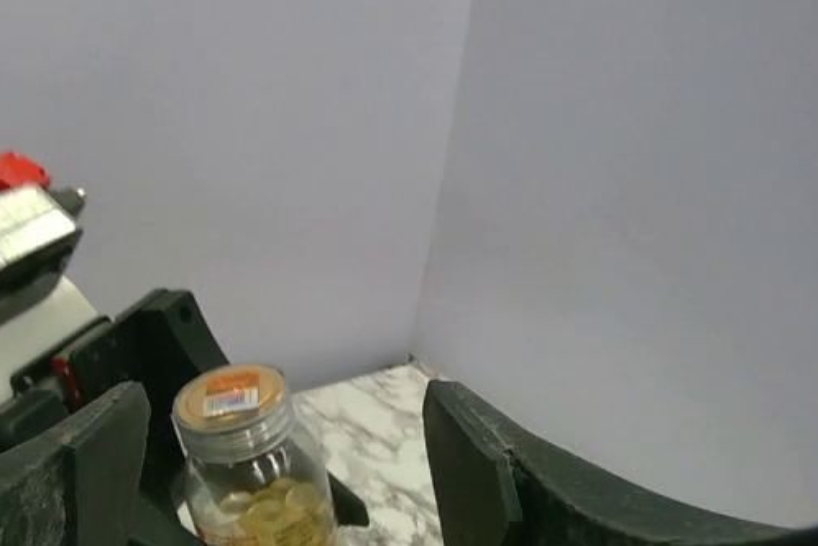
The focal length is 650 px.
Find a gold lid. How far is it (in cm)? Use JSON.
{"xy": [225, 397], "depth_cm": 21.6}
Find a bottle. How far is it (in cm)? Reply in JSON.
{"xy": [258, 500], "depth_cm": 20.7}
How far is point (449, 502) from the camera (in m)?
0.12
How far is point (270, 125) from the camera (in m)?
0.77
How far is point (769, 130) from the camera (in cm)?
60.2
